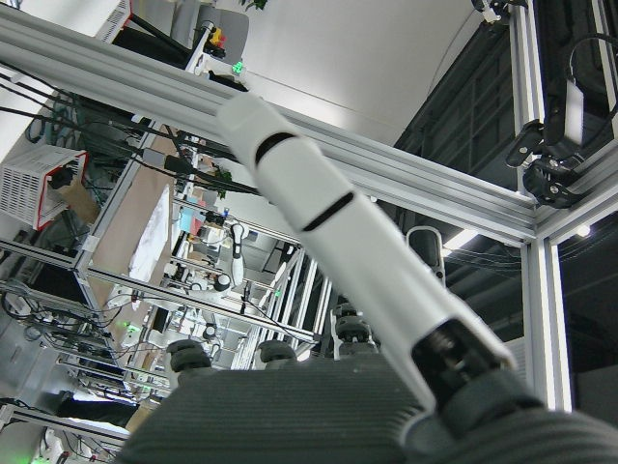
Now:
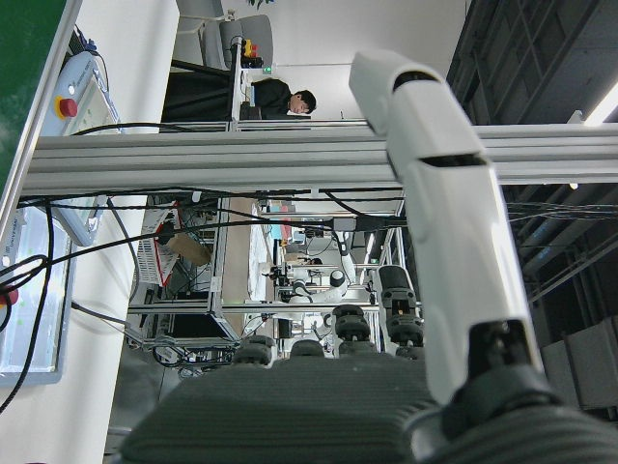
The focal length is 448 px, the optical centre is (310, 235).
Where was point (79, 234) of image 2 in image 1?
out of view
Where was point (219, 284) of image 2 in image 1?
[94, 245]
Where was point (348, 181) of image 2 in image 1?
[167, 117]
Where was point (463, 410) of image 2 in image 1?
on the gripper
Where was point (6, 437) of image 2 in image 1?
out of view
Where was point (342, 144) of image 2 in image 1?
[175, 82]
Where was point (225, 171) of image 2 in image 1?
[47, 61]
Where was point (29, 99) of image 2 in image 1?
out of view
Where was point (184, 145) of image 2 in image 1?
[18, 23]
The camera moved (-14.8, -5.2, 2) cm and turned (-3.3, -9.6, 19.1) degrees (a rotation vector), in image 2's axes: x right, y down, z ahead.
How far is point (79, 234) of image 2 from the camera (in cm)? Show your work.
Match in image 1: out of view, so can't triangulate
Estimated depth: about 74.2 cm
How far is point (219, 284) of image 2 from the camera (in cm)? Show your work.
Match in image 1: (94, 245)
Lens distortion: small
With the camera's turn undone = (94, 245) rotated by (3.3, 9.6, -19.1) degrees = (189, 274)
Parallax in x = 189 - 219 = -30 px
Pixels from centre = 189 - 310 = -121 px
Depth = (focal length * move right - pixels from centre * move ahead) / parallax = (448 * (-14.8) - (-121) * 2) / (-30) = (-6630.4 - (-242)) / (-30) = -6388.4 / (-30) = 212.9 cm
